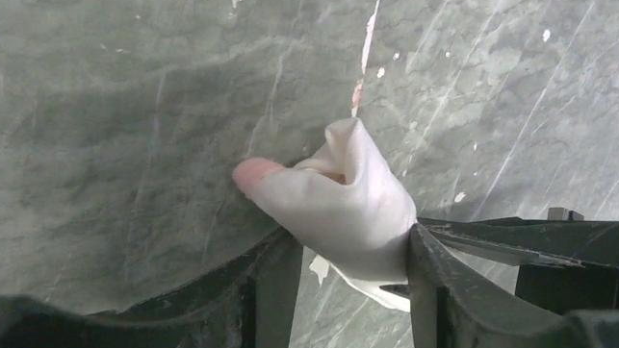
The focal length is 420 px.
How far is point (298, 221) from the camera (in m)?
0.127
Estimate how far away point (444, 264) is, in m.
0.100
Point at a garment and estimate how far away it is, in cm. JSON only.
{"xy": [337, 199], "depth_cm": 12.7}
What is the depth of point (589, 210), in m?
0.378
